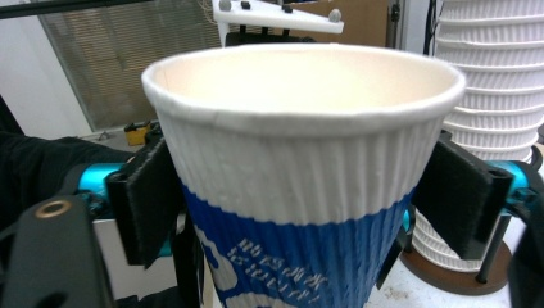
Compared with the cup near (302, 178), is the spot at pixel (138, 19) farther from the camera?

Yes.

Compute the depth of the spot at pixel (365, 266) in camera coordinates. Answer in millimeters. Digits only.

72

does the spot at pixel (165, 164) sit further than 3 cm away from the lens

Yes.

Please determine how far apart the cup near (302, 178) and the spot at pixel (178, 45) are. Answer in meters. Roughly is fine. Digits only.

2.58

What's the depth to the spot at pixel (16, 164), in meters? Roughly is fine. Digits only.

0.29

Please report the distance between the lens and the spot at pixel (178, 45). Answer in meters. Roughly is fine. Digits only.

2.33

